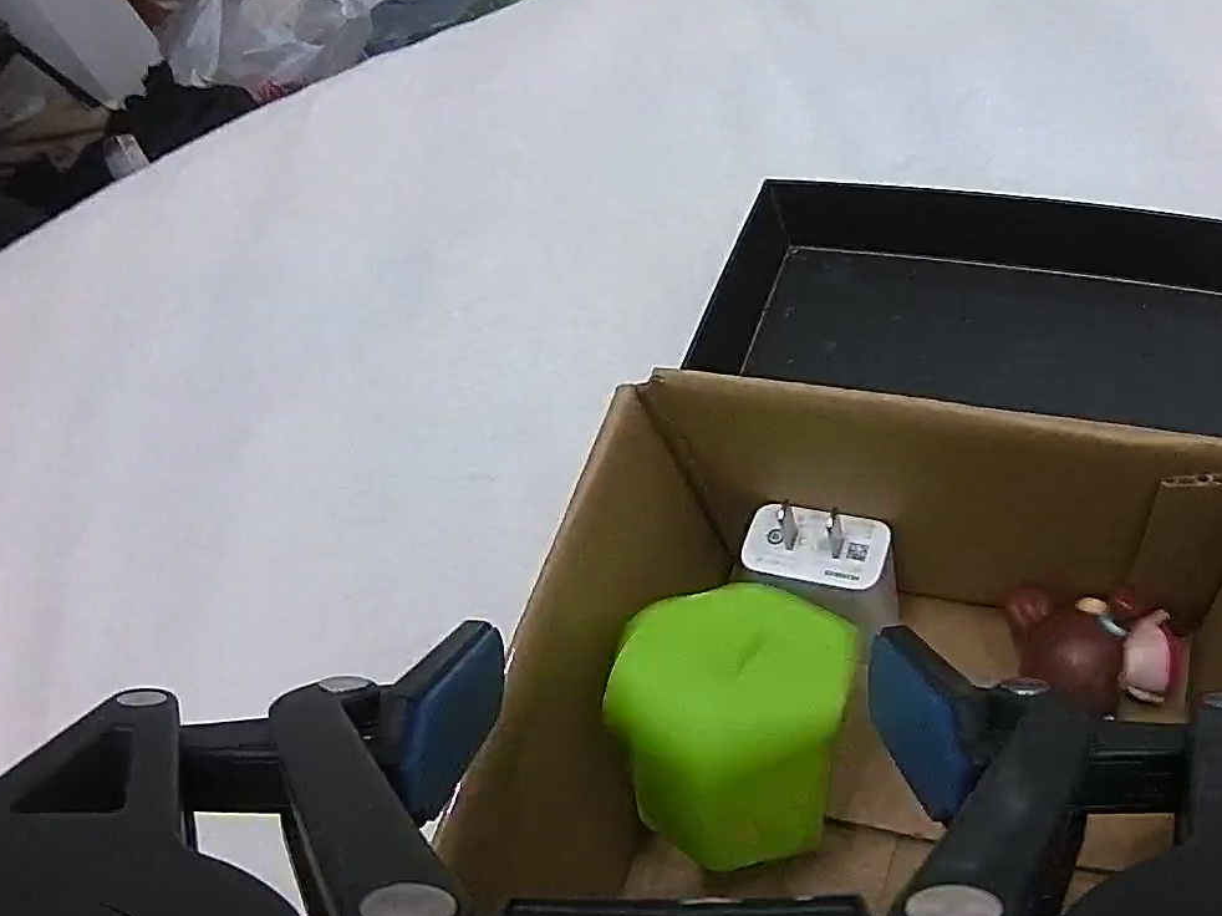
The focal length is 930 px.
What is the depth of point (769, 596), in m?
0.21
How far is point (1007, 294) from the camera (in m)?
0.31
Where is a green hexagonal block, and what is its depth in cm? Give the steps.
Position in the image: (729, 688)
Endpoints: (603, 699), (831, 747)
Apparent span = sqrt((831 - 603)**2 + (747 - 699)**2) = 233 px
Physical span ~ 5.0 cm
Depth = focal length * physical span / apparent span = 930 * 5.0 / 233 = 20.0 cm
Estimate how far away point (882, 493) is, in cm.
21.2
